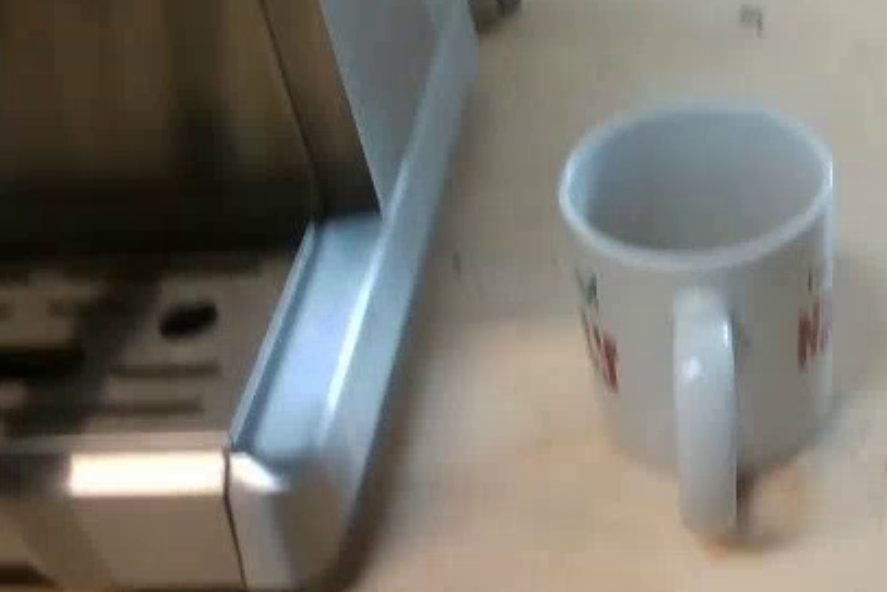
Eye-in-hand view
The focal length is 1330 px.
Using depth, how far is the slotted drip tray at (125,352) from the white mug at (698,202)?
1: 19 cm
2: 13 cm
1
Please report the distance between the lens and the slotted drip tray at (125,352).
1: 73 cm
2: 42 cm
2
What would you say the width of the white mug at (698,202) is?
1: 15 cm
2: 4 cm
3: 7 cm
4: 31 cm
3
